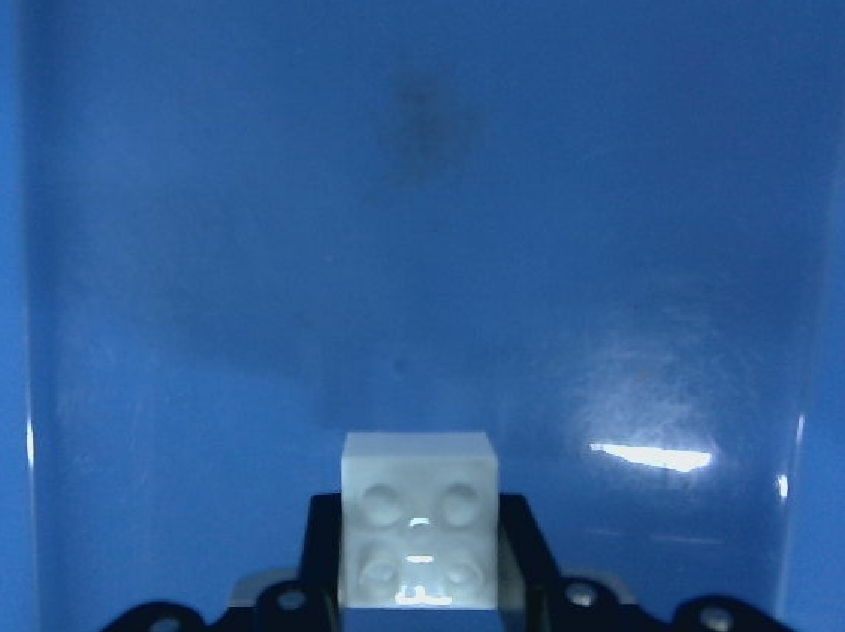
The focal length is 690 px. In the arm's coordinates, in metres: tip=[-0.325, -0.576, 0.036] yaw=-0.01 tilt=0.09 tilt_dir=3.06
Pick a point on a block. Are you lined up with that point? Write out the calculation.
Block: pixel (421, 492)
Where the gripper would land: (426, 460)
Gap right in the picture ≈ 0.000 m
Gap up in the picture ≈ 0.018 m (measured parallel to the ground, though from here the point appears below the landing spot)
Picture right, in the arm's axes = (cos(yaw), sin(yaw)) = (cos(-0.01), sin(-0.01)) = (1.000, -0.010)
Picture up, in the arm's axes = (-sin(yaw), cos(yaw)) = (0.010, 1.000)
Move = gap right × picture right + gap up × picture up = 0.000 × (1.000, -0.010) + 0.018 × (0.010, 1.000) = (0.000, 0.018) m
New position = tip + move = (-0.325, -0.576) + (0.000, 0.018) = (-0.325, -0.558) m
Distance to move = √(0.000² + 0.018²) = 0.018 m
Lined up (within 0.02 m)? 0.018 < 0.02, so yes
